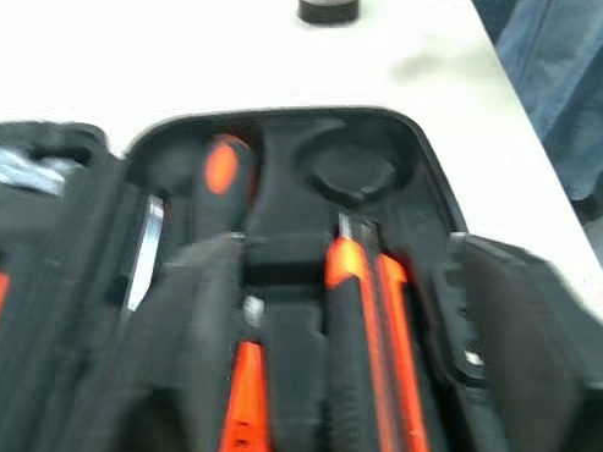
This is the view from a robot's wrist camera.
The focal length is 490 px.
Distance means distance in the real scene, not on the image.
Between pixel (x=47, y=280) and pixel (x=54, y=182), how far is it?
about 6.2 centimeters
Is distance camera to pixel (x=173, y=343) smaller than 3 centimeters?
nope
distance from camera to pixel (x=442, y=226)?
about 18.2 centimeters
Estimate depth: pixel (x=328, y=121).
about 22.9 centimeters
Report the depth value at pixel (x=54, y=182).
about 20.9 centimeters
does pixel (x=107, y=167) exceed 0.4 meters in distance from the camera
nope
